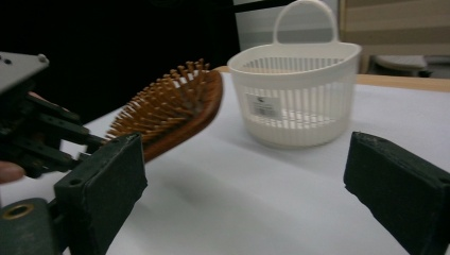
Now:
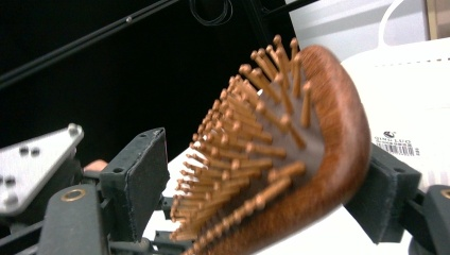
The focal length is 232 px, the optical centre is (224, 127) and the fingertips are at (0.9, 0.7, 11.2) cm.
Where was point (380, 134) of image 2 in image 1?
[256, 100]
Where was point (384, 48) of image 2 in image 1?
[276, 44]
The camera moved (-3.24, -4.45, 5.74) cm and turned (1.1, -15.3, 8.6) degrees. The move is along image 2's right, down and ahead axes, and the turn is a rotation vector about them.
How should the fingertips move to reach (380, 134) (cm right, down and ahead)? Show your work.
Same point in image 1: (256, 100)
Lens distortion: small
With the camera's turn undone = (256, 100) rotated by (-1.1, 15.3, -8.6) degrees = (318, 93)
Disparity in x = 318 − 380 = -62 px
Pixels from centre = 318 − 224 = 94 px
Depth = (focal length × move right − pixels from centre × move ahead) ÷ disparity = (232 × (-3.24) − 94 × 5.74) ÷ (-62) = (-751.68 − 539.56) ÷ (-62) = -1291.24 ÷ (-62) = 20.8 cm
Right of the camera ≈ 14.2 cm
Down from the camera ≈ 0.6 cm
From the fingertips = (right, down, depth) − fingertips = (14.2, 0.6, 20.8) − (0.9, 0.7, 11.2) = (13.3, -0.1, 9.6) cm
Between the fingers? no
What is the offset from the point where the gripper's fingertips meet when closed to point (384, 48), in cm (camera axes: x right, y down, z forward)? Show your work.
Same point in image 1: (276, 44)
Lens distortion: small
With the camera's turn undone = (276, 44) rotated by (-1.1, 15.3, -8.6) degrees = (331, 29)
Disparity in x = 331 − 384 = -53 px
Pixels from centre = 331 − 224 = 107 px
Depth = (focal length × move right − pixels from centre × move ahead) ÷ disparity = (232 × (-3.24) − 107 × 5.74) ÷ (-53) = (-751.68 − 614.18) ÷ (-53) = -1365.86 ÷ (-53) = 25.8 cm
Right of the camera ≈ 18.1 cm
Down from the camera ≈ -8.9 cm
From the fingertips = (right, down, depth) − fingertips = (18.1, -8.9, 25.8) − (0.9, 0.7, 11.2) = (17.2, -9.6, 14.6) cm
Between the fingers? no
